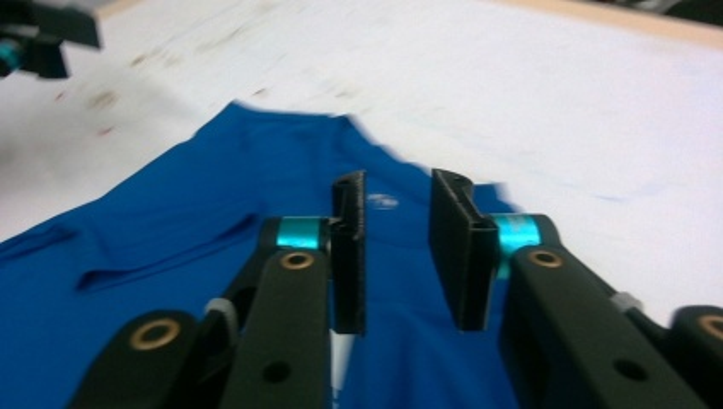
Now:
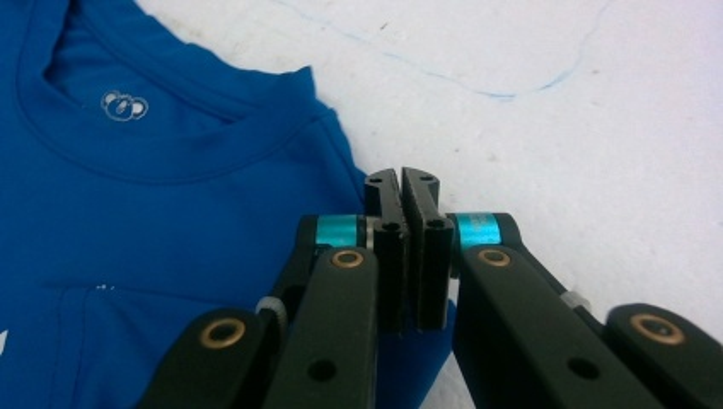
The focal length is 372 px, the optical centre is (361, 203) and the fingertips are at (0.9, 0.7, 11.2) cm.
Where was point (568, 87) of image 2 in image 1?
[659, 196]
